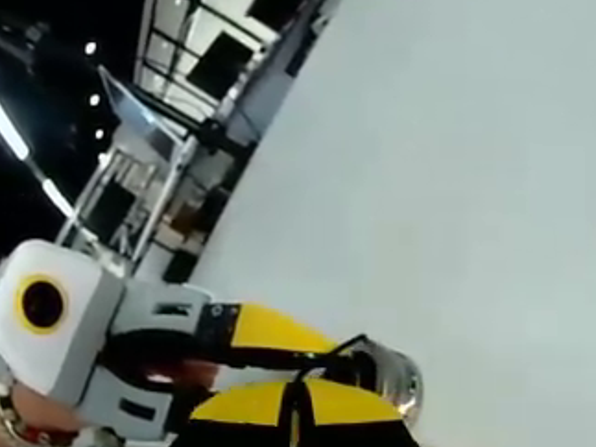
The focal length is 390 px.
Distance from the spot at 558,277 to the spot at 187,231? Answer in centimetres.
Answer: approx 450.2 cm
Please report the distance between the lens and the spot at 558,277. Answer in centimetres.
Answer: 10.2 cm.
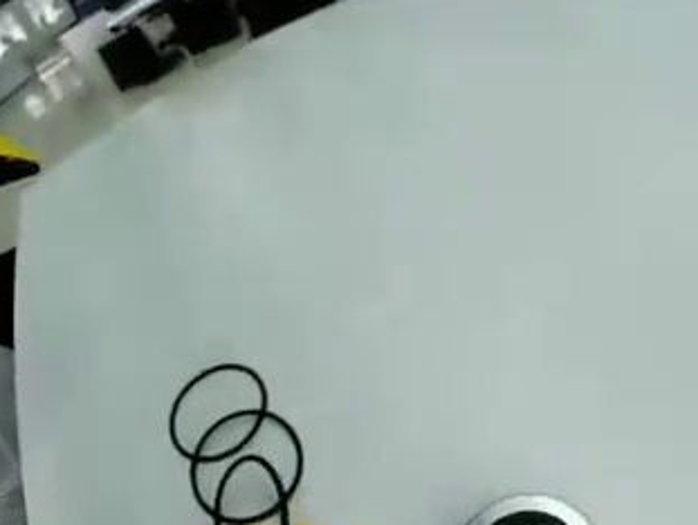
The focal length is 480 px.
Distance from the spot at 526,344 to the spot at 472,382? Answer in centimetres.
Answer: approx 2.5 cm
Please report the distance between the lens and the spot at 640,326. Answer in centimetres.
Answer: 15.2 cm.
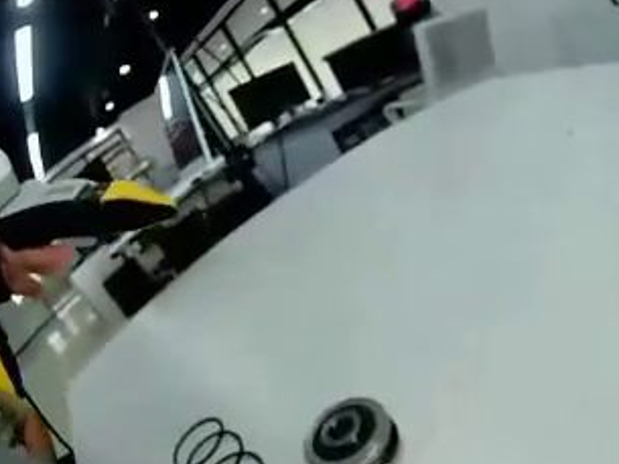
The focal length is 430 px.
Distance from the spot at 486,69 to the spot at 283,264? Answer in centimetres.
Answer: approx 169.9 cm
Please report the distance between the lens and the spot at 486,69. Answer in centimetres.
Answer: 173.3 cm.
